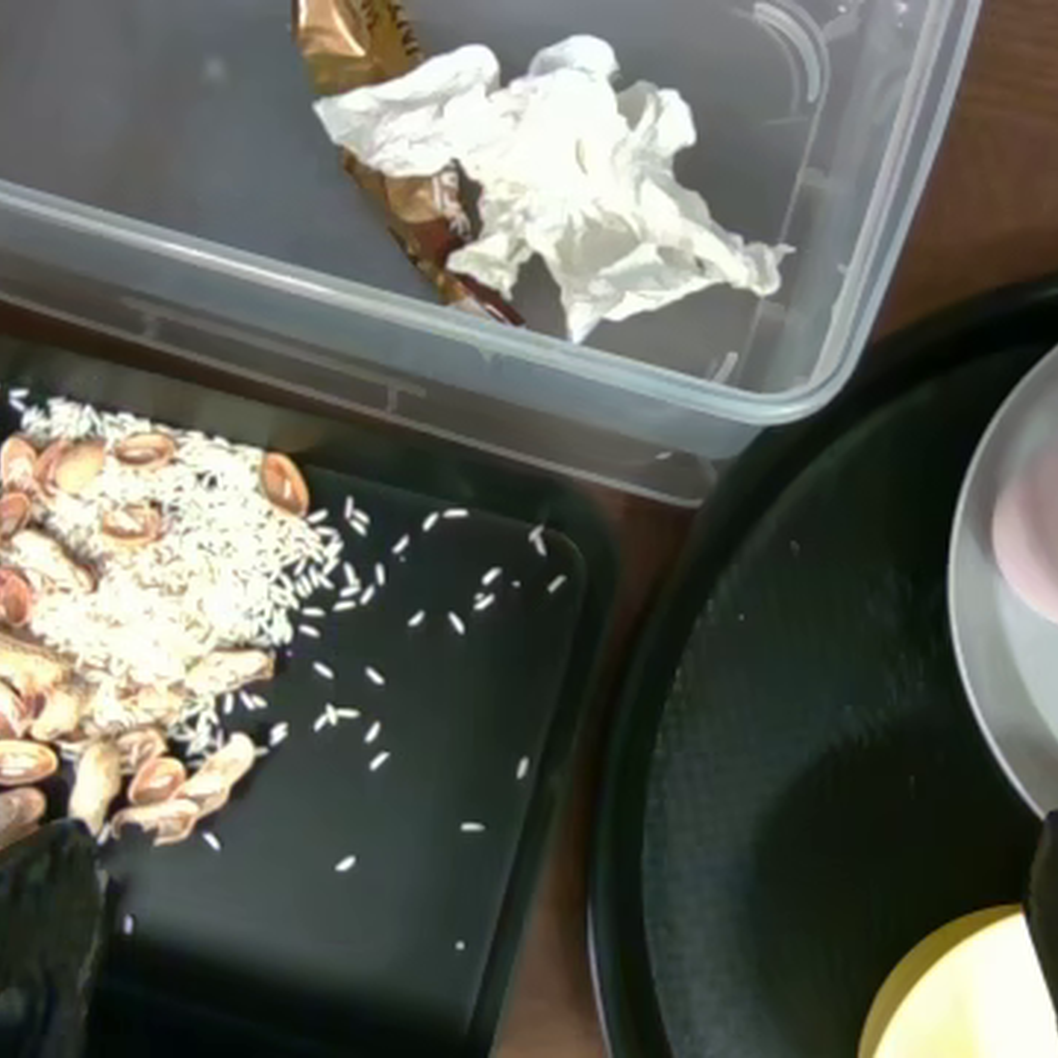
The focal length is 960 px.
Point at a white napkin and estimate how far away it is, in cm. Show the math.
Location: (562, 145)
Opposite edges: (462, 272), (662, 90)
Apparent size = √((662 − 462)² + (272 − 90)²) = 270 px
True size ≈ 8.0 cm
Distance = focal length × true size / apparent size = 960 × 8.0 / 270 = 28.4 cm
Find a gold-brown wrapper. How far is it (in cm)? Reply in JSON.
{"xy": [418, 210], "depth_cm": 28.6}
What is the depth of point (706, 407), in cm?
20.1
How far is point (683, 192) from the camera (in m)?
0.28
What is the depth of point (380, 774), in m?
0.29
